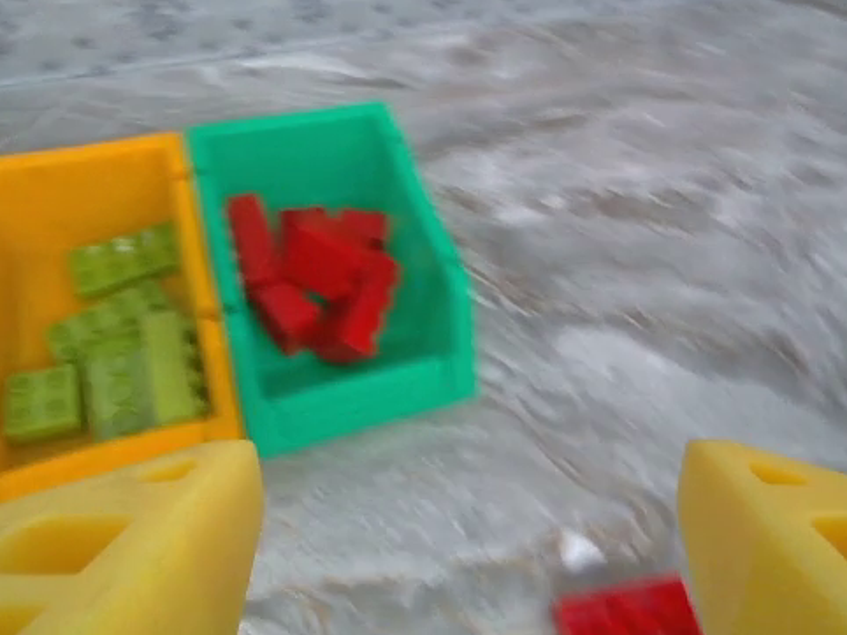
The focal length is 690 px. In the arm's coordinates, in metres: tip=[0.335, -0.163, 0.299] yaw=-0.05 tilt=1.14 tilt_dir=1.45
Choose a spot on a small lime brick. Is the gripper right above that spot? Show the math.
Small lime brick: at (41, 398)
Spot straight below the gripper: below the image
Error right in the image ~ -0.178 m
Error up in the image ~ 0.115 m
Image right, in the arm's axes = (cos(yaw), sin(yaw)) = (cos(-0.05), sin(-0.05)) = (0.999, -0.050)
Image up, in the arm's axes = (-sin(yaw), cos(yaw)) = (0.050, 0.999)
Move = error right * image right + error up * image up = -0.178 * (0.999, -0.050) + 0.115 * (0.050, 0.999) = (-0.172, 0.124) m
Goal = tip + move = (0.335, -0.163) + (-0.172, 0.124) = (0.163, -0.039) m
Length of the move = sqrt((-0.172)**2 + 0.124**2) = 0.212 m
Lined up (within 0.02 m)? 0.212 >= 0.02, so no
